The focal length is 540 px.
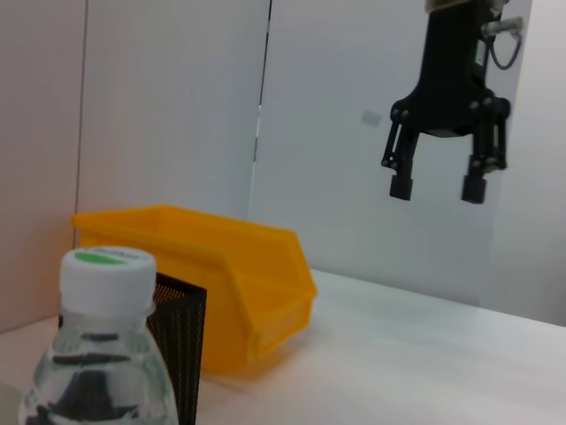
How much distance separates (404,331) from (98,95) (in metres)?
0.448

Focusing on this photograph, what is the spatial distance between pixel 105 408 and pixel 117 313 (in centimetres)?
3.2

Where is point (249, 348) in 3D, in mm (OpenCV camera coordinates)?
(-23, 114, 459)

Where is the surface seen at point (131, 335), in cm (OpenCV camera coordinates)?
(-5.1, 4.2, 18.8)

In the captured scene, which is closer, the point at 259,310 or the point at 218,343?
the point at 218,343

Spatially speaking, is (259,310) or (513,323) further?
(513,323)

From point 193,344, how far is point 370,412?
177 mm

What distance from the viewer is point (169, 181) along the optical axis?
0.723 metres

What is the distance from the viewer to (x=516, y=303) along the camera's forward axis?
2251mm

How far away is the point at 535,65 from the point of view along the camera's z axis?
2111 millimetres

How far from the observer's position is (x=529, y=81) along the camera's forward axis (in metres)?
2.125

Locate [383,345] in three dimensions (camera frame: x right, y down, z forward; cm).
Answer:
(12.0, 14.8, 60.9)

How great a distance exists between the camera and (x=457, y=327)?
0.702m

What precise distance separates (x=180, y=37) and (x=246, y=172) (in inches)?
10.95

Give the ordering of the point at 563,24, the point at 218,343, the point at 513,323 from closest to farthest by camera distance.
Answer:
1. the point at 218,343
2. the point at 513,323
3. the point at 563,24

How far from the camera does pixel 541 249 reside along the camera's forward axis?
7.197 feet

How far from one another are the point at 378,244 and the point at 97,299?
0.724 m

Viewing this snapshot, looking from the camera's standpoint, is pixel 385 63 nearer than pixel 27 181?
No

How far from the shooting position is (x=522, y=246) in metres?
2.218

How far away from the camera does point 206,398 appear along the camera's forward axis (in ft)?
1.482

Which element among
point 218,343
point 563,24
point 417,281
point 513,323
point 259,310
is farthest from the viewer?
point 563,24

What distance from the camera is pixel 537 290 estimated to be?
7.284 ft

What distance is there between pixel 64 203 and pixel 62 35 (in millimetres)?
167
